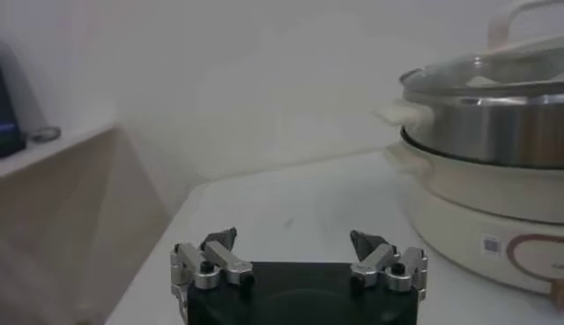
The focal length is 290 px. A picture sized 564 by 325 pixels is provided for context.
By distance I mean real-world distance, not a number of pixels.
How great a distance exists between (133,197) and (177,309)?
57.5 centimetres

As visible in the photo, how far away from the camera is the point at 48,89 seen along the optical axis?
75.3 cm

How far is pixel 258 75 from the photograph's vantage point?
0.720m

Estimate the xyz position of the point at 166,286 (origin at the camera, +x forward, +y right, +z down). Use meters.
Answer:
(0.414, -0.168, 0.176)

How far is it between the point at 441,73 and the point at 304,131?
382 mm

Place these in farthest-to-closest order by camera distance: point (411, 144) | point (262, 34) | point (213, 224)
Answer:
1. point (262, 34)
2. point (213, 224)
3. point (411, 144)

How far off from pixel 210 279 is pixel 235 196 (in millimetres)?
495

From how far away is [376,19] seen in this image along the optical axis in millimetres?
672

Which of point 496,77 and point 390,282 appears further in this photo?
point 496,77

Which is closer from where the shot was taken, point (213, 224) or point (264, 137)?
point (213, 224)

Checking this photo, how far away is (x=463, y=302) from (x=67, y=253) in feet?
3.623

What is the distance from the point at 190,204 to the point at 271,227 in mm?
224

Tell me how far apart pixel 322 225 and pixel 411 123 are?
239mm

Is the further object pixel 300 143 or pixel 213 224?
pixel 300 143

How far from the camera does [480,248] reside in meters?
0.313

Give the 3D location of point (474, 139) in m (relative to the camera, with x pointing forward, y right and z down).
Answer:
(0.271, 0.181, -0.023)

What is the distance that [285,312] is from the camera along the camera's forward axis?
0.419 feet

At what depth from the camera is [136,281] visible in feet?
1.422

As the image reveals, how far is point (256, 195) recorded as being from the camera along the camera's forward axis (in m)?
0.627

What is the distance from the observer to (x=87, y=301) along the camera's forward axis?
3.310 ft

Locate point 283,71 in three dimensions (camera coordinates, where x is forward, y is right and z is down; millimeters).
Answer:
(715, 0, -228)

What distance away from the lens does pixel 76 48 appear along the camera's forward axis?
2.344ft

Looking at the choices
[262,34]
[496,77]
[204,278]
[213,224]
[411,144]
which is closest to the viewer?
[204,278]
